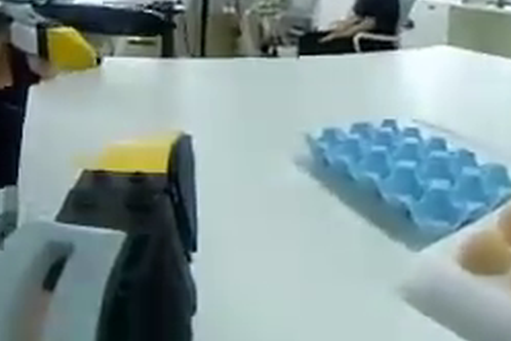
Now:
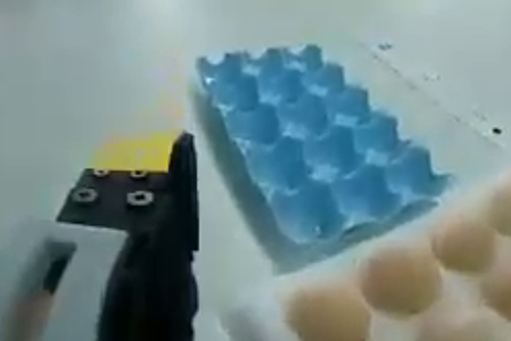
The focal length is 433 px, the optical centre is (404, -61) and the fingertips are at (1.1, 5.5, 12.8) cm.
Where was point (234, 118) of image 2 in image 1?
[354, 163]
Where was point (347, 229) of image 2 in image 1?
[469, 212]
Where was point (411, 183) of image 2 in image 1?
[502, 184]
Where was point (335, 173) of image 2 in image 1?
[447, 183]
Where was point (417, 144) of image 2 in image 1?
[496, 163]
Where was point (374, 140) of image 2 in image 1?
[464, 164]
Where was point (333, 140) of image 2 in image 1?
[435, 166]
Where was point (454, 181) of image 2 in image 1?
out of view
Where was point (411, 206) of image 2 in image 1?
[507, 196]
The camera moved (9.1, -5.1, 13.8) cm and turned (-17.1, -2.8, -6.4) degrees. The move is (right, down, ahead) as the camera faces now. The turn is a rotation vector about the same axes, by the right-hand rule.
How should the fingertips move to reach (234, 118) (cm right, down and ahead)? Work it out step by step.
Same point in image 1: (354, 163)
Lens distortion: too large to triangulate
Estimated depth: about 31.7 cm
Right of the camera: about -14.0 cm
Down from the camera: about 14.8 cm
Offset = (right, down, depth) - fingertips = (-14.0, 14.8, 31.7) - (1.1, 5.5, 12.8) = (-15.1, 9.3, 18.9) cm
Would closing now pinch that exact spot? no
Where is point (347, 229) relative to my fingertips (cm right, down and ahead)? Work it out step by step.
Same point in image 1: (469, 212)
Lens distortion: large, but it has little effect on this depth
With the camera's turn undone = (469, 212) rotated by (17.1, 2.8, 6.4) degrees = (461, 63)
Disparity in y = 63 - 229 = -166 px
Pixels from centre = 63 - (-61) = 124 px
Depth = (focal length * move down - pixels from centre * move ahead) / disparity = (433 * (-5.1) - 124 * 13.8) / (-166) = (-2208.3 - 1711.2) / (-166) = -3919.5 / (-166) = 23.6 cm
Right of the camera: about -3.7 cm
Down from the camera: about 19.0 cm
Offset = (right, down, depth) - fingertips = (-3.7, 19.0, 23.6) - (1.1, 5.5, 12.8) = (-4.8, 13.5, 10.8) cm
Would closing now pinch that exact spot? no
